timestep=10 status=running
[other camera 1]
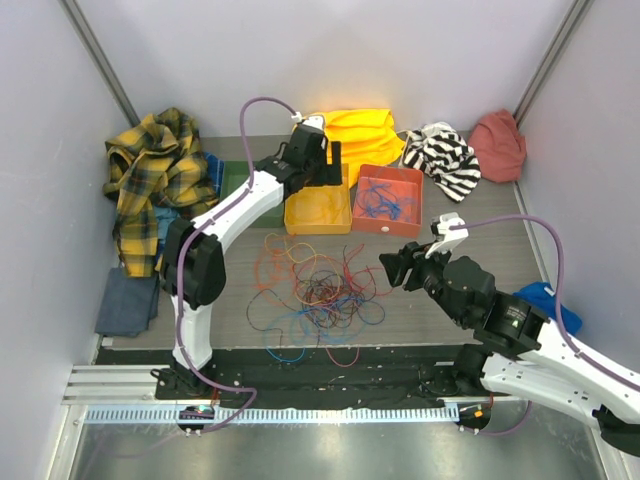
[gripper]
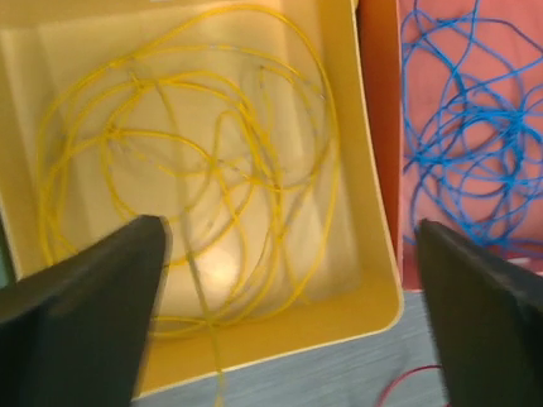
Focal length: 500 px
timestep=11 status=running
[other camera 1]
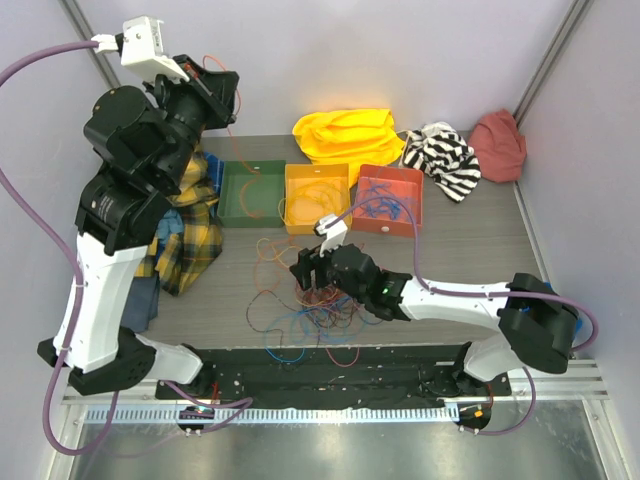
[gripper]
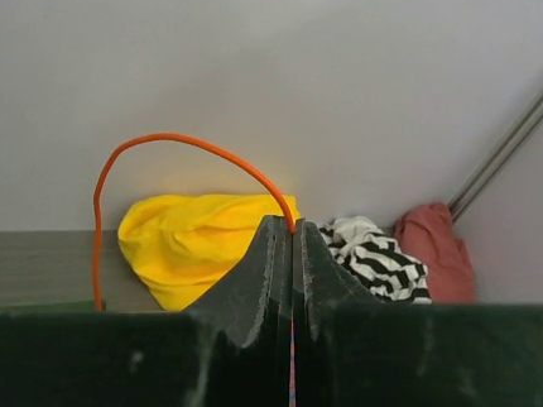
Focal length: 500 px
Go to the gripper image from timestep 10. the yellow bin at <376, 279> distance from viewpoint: 292 millimetres.
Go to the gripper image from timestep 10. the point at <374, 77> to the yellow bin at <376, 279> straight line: 120 millimetres.
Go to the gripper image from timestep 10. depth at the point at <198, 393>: 312 millimetres.
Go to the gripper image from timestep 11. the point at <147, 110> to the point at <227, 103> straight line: 110 millimetres.
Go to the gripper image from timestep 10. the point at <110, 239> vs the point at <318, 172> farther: The point at <318, 172>.
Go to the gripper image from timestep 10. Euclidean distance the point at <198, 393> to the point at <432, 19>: 283 millimetres.
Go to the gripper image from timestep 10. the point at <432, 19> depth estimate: 320 millimetres.
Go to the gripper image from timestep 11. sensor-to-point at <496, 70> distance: 789 millimetres.
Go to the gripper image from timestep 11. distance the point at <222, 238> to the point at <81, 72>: 305 millimetres.
